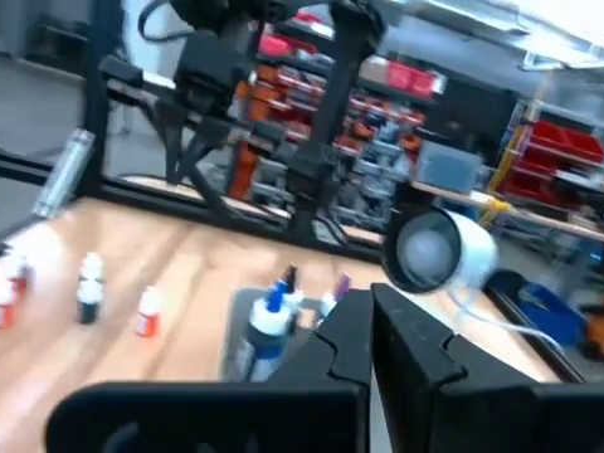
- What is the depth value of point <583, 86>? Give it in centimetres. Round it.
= 409
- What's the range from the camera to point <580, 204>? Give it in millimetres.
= 3472
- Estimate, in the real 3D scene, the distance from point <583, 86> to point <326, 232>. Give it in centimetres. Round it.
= 468
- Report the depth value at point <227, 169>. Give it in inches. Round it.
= 106
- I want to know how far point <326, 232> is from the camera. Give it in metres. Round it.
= 0.76
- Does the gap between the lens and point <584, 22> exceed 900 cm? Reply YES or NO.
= NO.
